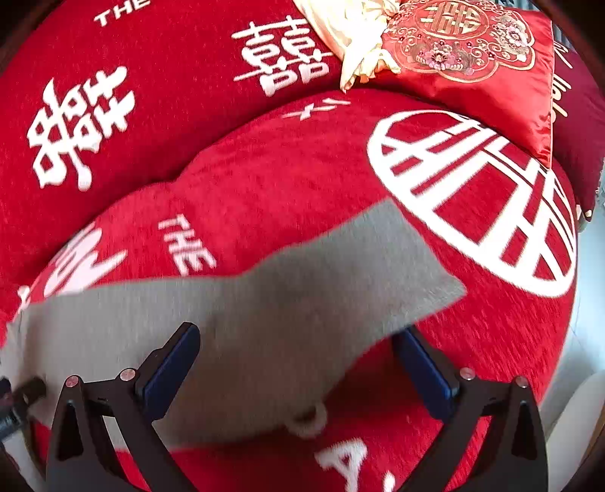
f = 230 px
Operator: If you measured from the camera, would the surface at (481, 302) or the surface at (110, 332) be closer? Answer in a sentence.
Robot: Of the surface at (481, 302) and the surface at (110, 332), the camera is closer to the surface at (481, 302).
Operator: Which one's nearer, the surface at (346, 99) or the surface at (481, 345)? Answer in a sentence.
Robot: In the comparison between the surface at (346, 99) and the surface at (481, 345), the closer to the camera is the surface at (481, 345).
Operator: Check: the surface at (328, 115) nearer than 130 mm to camera? Return a boolean.
Robot: false
Operator: How far is the surface at (346, 99) from the surface at (167, 175)? Answer in a sentence.
Robot: Going straight from the surface at (346, 99) to the surface at (167, 175) covers 311 mm.
